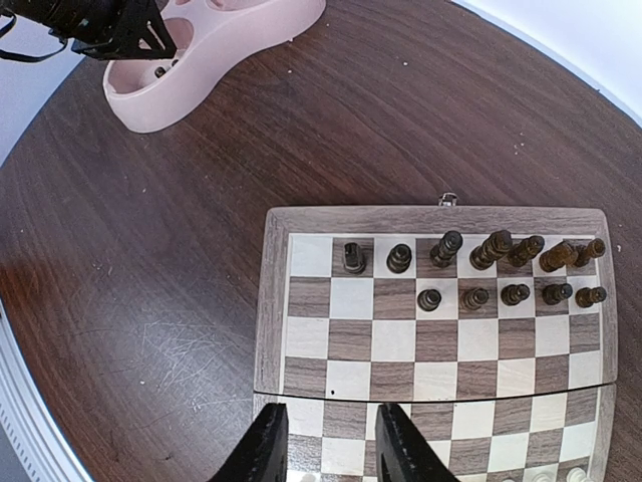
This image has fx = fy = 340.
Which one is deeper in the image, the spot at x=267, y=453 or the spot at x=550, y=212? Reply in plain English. I think the spot at x=550, y=212.
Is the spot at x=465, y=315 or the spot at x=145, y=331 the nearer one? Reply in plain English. The spot at x=465, y=315, I think.
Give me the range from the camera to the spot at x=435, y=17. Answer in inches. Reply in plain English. Roughly 13.1 in.
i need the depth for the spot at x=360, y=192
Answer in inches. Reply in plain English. Around 11.3 in.
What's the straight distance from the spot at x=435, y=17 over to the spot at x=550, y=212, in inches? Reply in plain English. Just about 10.4 in.
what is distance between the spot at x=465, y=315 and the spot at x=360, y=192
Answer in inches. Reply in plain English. ~5.2 in
